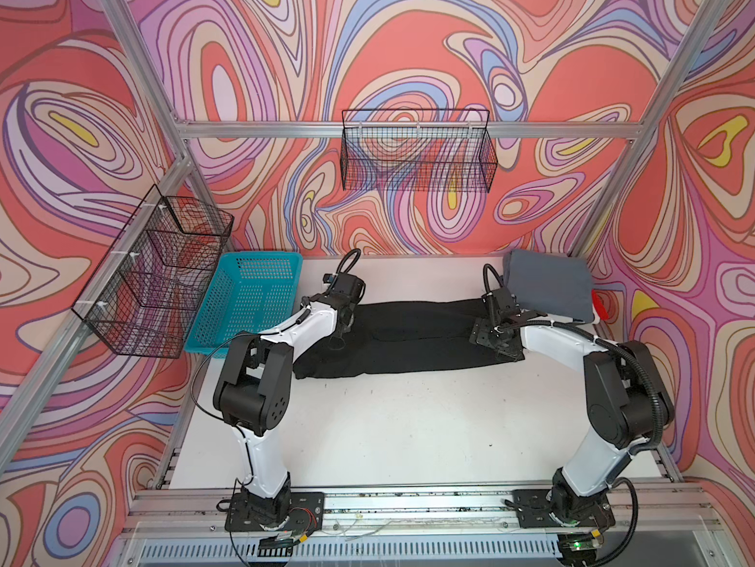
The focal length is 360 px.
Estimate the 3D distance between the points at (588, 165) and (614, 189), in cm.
11.7
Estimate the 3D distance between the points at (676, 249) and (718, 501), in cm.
54.5
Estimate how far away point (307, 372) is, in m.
0.928
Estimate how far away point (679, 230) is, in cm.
82.2
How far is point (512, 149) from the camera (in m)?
1.005
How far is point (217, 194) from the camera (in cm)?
108.2
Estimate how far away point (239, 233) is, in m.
1.207
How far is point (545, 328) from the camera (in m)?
0.648
